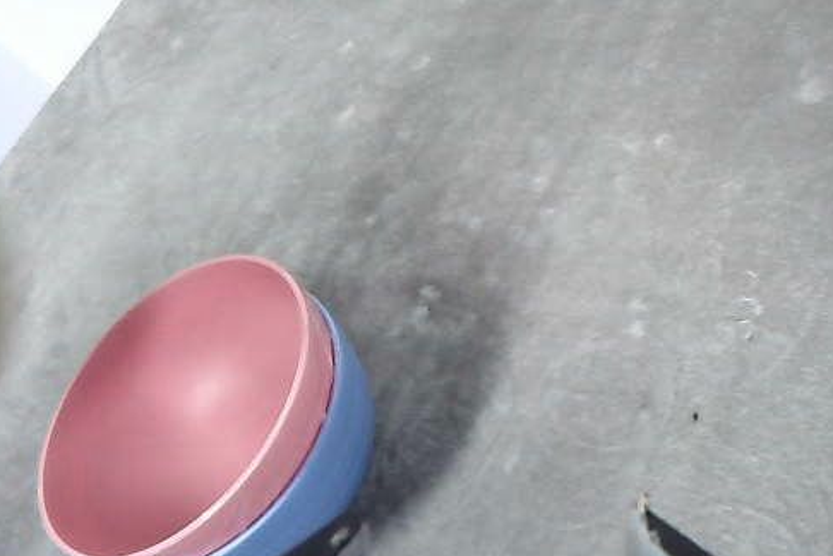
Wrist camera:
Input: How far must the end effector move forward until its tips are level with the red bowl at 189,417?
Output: 10.1 inches.
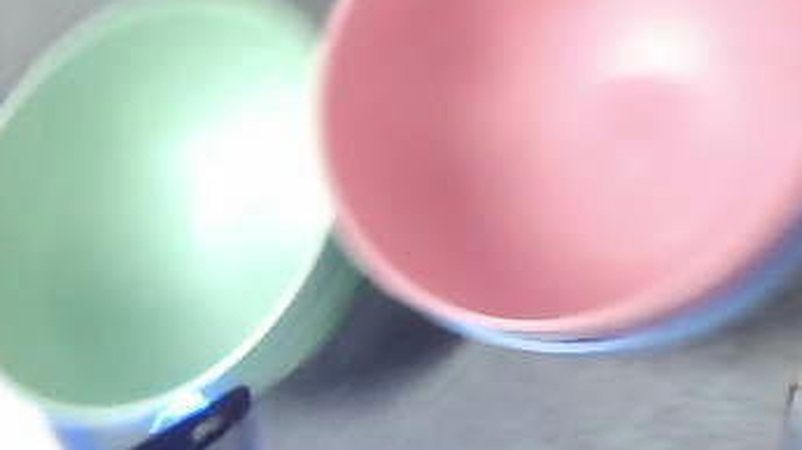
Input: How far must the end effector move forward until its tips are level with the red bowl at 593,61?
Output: 9.2 inches.
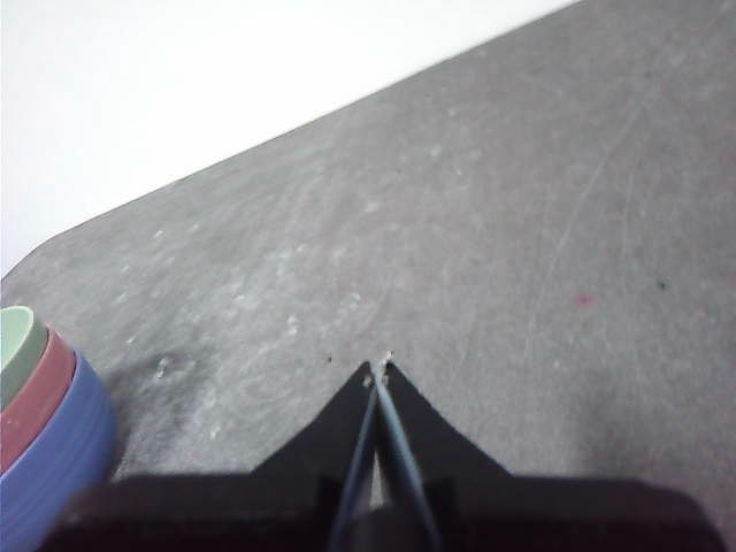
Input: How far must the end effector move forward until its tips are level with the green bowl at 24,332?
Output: 5.9 inches.
